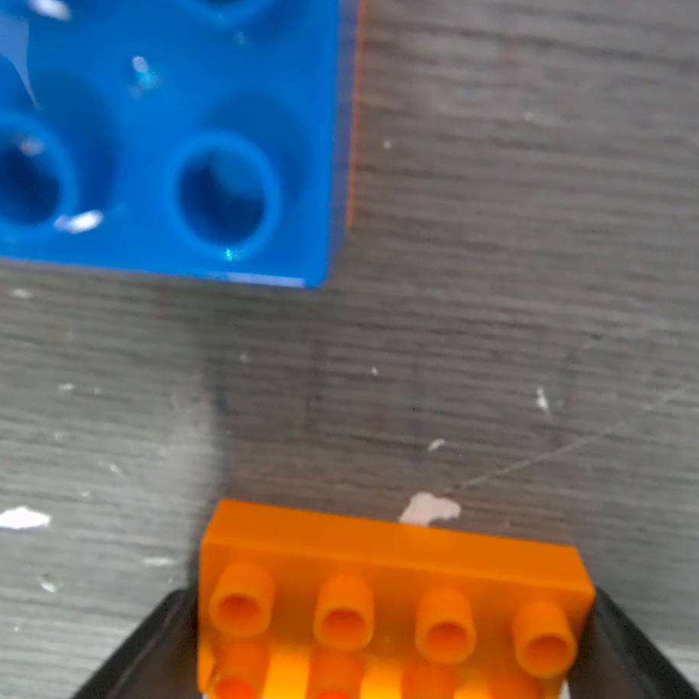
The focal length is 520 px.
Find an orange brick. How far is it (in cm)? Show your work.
Location: (424, 626)
Edge pixels: (200, 603), (575, 654)
Apparent size = sqrt((575 - 200)**2 + (654 - 603)**2) = 378 px
Actual size ~ 5.9 cm
Distance = focal length * actual size / apparent size = 520 * 5.9 / 378 = 8.1 cm
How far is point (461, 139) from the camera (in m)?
0.069
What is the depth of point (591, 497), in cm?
8.7
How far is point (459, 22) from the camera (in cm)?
6.5
